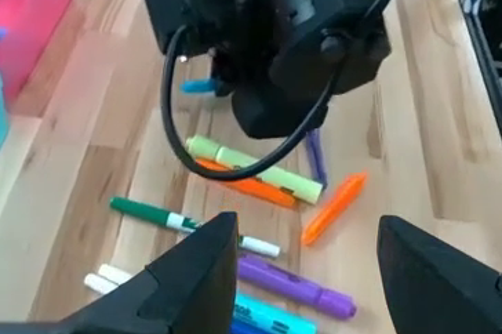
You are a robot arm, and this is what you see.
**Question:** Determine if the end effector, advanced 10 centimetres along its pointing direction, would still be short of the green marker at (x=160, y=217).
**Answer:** Yes

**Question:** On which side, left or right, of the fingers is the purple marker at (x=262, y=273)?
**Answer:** Looks like left.

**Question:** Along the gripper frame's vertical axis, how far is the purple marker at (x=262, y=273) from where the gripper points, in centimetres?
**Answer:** You'd move 13.5 centimetres down.

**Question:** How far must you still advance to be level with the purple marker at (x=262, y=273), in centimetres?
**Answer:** Around 18.3 centimetres to go.

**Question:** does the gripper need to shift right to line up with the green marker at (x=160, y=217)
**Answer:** No

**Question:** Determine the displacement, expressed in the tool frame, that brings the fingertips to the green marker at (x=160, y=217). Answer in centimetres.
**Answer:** It's 10.0 centimetres left, 10.5 centimetres down and 21.4 centimetres forward in the gripper's frame.

